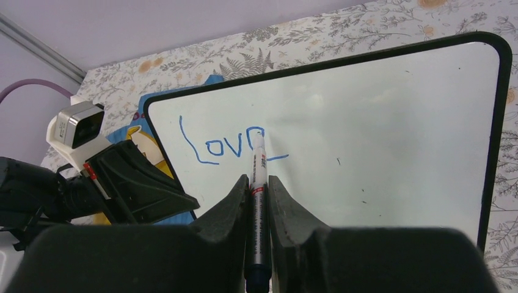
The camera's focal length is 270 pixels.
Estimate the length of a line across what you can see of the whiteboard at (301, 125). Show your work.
Physical span ≈ 29.1 cm
Edges: (147, 111), (489, 142)
Span in the image = sqrt((489 - 147)^2 + (142 - 111)^2) = 343 px
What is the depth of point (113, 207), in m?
0.305
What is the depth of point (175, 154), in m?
0.290
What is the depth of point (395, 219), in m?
0.238
